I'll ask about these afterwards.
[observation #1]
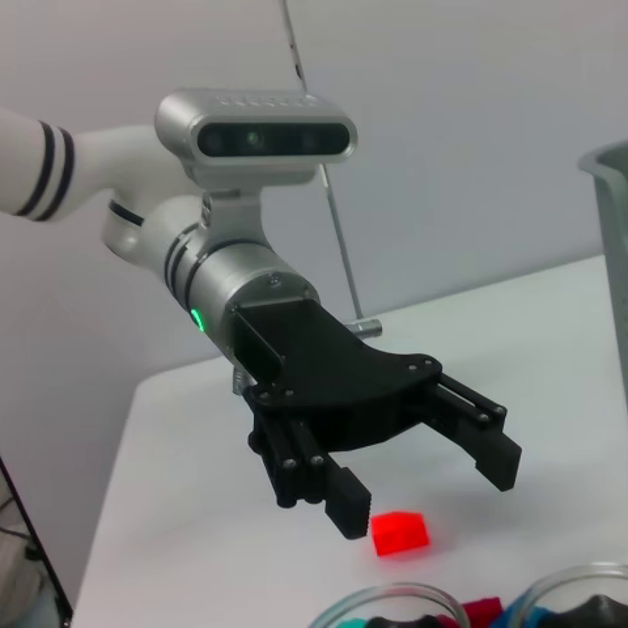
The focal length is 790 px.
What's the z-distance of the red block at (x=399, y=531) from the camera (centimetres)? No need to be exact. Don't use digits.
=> Forty-seven centimetres.
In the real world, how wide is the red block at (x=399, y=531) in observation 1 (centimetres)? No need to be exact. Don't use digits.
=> Two centimetres.
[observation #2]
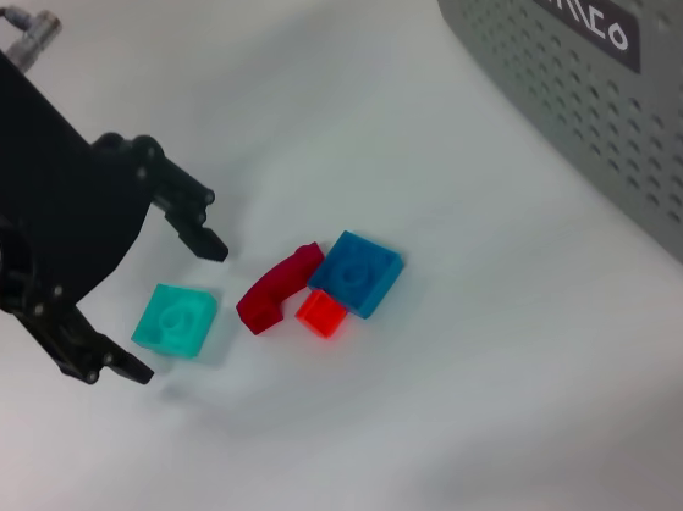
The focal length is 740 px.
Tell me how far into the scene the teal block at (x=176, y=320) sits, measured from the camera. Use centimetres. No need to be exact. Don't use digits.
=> Thirty-six centimetres.
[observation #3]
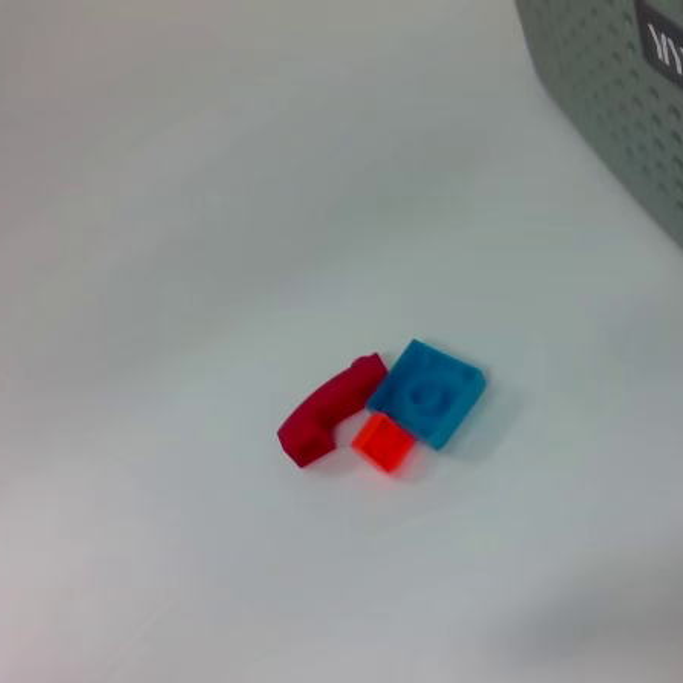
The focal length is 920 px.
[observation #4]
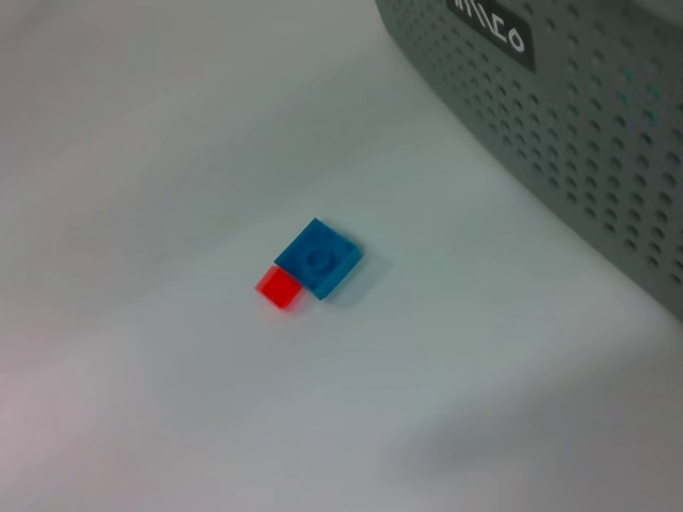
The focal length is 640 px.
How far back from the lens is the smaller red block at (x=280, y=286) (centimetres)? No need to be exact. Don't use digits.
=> Thirty-two centimetres.
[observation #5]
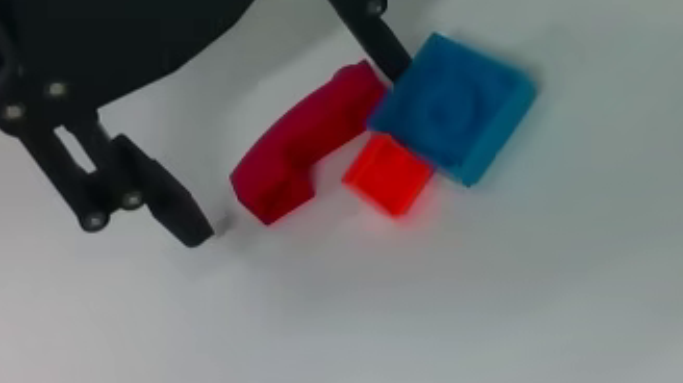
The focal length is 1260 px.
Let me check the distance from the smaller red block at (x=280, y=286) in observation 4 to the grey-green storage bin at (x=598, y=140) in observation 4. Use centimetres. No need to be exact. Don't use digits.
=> Seventeen centimetres.
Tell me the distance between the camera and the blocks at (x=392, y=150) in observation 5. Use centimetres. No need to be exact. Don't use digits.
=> Thirty-two centimetres.
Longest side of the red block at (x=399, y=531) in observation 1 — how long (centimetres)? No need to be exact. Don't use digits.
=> Three centimetres.
